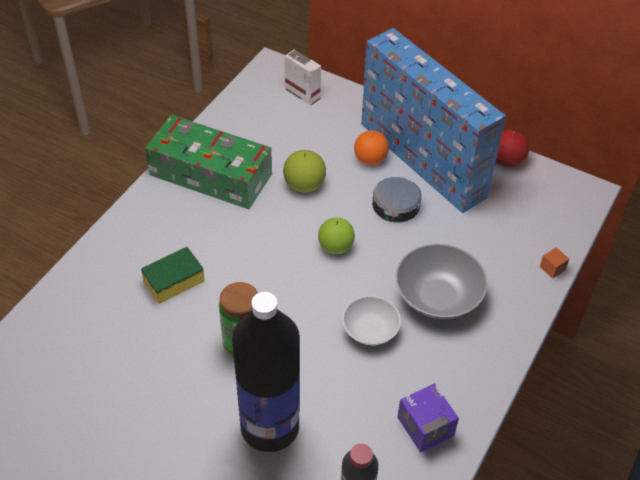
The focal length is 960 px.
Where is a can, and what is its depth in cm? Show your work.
Position in the image: (396, 199)
Edges: (372, 200), (420, 200)
Apparent span = 420 − 372 = 48 px
Real span ≈ 8.3 cm
Depth = focal length × real span / apparent span = 960 × 8.3 / 48 = 166.0 cm
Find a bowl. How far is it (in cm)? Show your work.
Position in the image: (371, 320)
Edges: (342, 320), (400, 320)
Apparent span = 400 − 342 = 58 px
Real span ≈ 9.2 cm
Depth = focal length × real span / apparent span = 960 × 9.2 / 58 = 152.3 cm
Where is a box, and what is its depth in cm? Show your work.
Position in the image: (427, 417)
Edges: (412, 394), (443, 440)
Apparent span = √((443 − 412)² + (440 − 394)²) = 55 px
Real span ≈ 8.1 cm
Depth = focal length × real span / apparent span = 960 × 8.1 / 55 = 141.4 cm
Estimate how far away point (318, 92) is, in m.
1.855
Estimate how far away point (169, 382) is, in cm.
146.3
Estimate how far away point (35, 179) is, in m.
2.754
